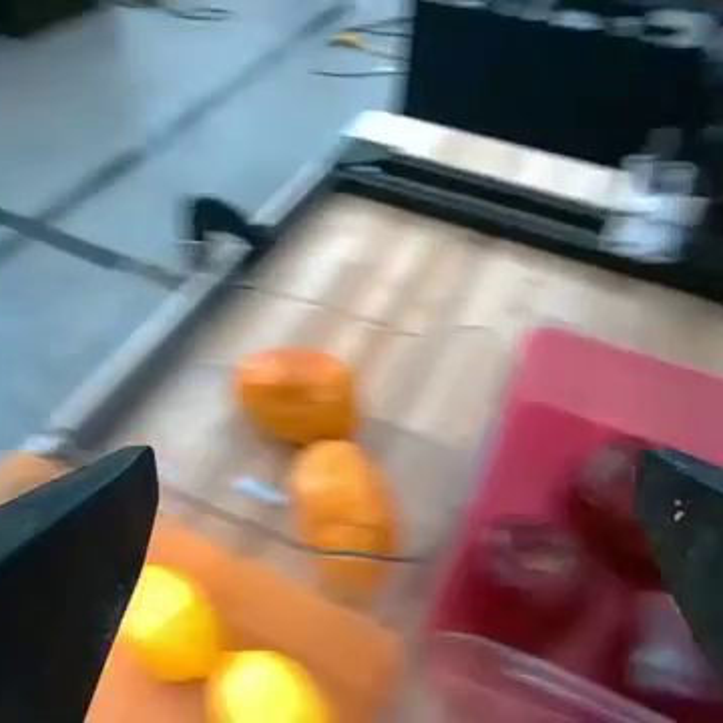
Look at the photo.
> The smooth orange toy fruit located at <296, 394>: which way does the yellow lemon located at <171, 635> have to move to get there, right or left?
Right.
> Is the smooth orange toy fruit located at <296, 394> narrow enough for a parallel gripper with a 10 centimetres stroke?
Yes.
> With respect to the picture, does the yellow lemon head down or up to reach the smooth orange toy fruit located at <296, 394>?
Up.
